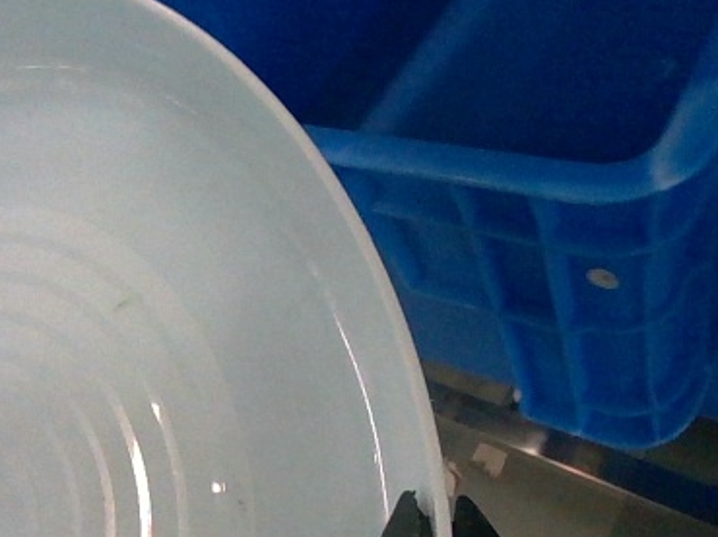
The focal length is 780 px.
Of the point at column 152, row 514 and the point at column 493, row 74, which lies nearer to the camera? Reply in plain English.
Of the point at column 152, row 514 and the point at column 493, row 74, the shallower in depth is the point at column 152, row 514.
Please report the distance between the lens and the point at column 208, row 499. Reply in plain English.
The point at column 208, row 499 appears at a camera distance of 114 mm.
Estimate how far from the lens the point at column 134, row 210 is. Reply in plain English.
The z-distance from the camera to the point at column 134, row 210 is 126 mm.
